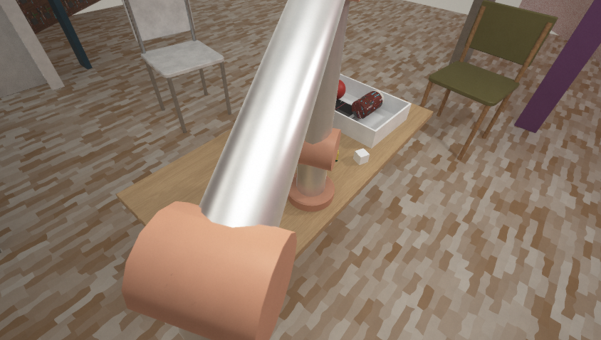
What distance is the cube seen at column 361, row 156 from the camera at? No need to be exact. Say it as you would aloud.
nine hundred eighty-three millimetres
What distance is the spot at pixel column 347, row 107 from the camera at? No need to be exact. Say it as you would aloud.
one thousand two hundred twelve millimetres
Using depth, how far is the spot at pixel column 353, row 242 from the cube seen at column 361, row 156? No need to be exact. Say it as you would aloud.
seven hundred twelve millimetres
